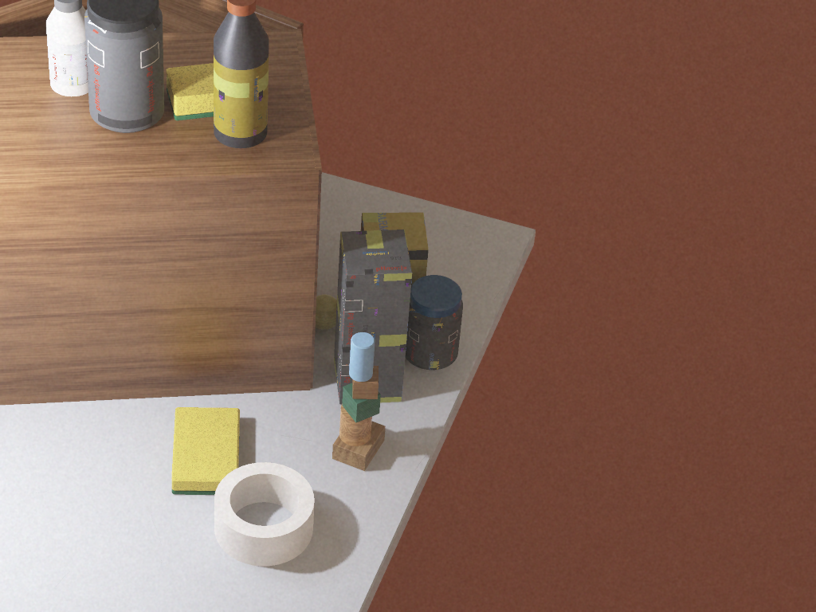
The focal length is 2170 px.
(1) Please report the distance between the lens and the bottle at (241,77).
Solution: 2.30 meters
(2) What depth would a depth sensor at the camera report for the jar at (433,322)?
Solution: 2.55 meters
(3) What is the true 3D distance from the jar at (433,322) to the bottle at (241,77)?
Solution: 0.42 meters
(4) Which is more close to camera, point (5,610) or point (356,196)?
Solution: point (5,610)
(5) nearer the camera? point (95,330) or point (523,590)
Solution: point (95,330)
